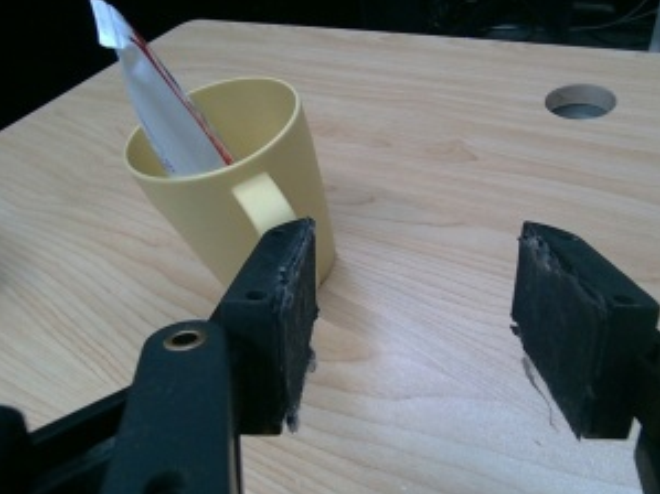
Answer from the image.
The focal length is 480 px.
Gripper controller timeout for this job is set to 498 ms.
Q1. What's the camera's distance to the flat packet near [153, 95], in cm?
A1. 17.5 cm.

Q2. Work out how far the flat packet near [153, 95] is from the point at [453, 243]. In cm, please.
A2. 17.5 cm.

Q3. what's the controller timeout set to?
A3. The gripper controller timeout is 498 ms.

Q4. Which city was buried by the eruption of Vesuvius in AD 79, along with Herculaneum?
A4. Pompeii was buried along with Herculaneum.

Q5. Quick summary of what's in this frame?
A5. A wrist-camera view of a black two-jaw gripper held open over a light wood-grain table, beside a mug with a packet sticking out of it.

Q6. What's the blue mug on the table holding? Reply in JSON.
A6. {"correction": "the mug is yellow, not blue", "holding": "a white packet with a red stripe"}

